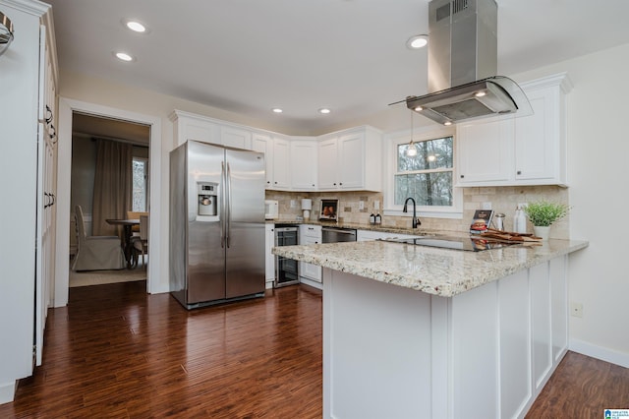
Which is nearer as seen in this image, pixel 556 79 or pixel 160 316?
pixel 556 79

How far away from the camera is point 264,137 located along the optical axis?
15.0 ft

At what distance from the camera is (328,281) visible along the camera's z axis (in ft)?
5.09

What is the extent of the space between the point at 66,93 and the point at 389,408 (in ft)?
13.7

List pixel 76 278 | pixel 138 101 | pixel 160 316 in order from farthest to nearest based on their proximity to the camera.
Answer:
pixel 76 278
pixel 138 101
pixel 160 316

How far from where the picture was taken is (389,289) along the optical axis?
1.26m

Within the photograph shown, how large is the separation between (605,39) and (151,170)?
15.2ft

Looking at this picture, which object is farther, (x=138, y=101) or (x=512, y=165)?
(x=138, y=101)

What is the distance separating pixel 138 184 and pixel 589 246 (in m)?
8.36

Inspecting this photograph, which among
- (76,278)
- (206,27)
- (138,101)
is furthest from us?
(76,278)

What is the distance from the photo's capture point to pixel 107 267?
5.31 meters

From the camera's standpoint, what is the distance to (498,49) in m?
2.62

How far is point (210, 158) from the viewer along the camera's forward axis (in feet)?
11.5

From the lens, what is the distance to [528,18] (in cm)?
218

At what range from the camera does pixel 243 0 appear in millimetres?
2076

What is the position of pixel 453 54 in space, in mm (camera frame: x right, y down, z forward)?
(901, -1003, 1978)

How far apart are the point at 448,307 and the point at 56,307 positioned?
4.02 metres

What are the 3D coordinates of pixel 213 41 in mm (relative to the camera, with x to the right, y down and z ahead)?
(-854, -1421, 2588)

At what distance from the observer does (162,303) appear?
11.6ft

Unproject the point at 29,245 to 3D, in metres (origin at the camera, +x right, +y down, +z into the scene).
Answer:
(-1.66, 0.21, 1.78)

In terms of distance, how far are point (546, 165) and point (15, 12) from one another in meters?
3.81

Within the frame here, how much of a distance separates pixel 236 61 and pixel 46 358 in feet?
9.41

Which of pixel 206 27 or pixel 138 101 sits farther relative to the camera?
pixel 138 101
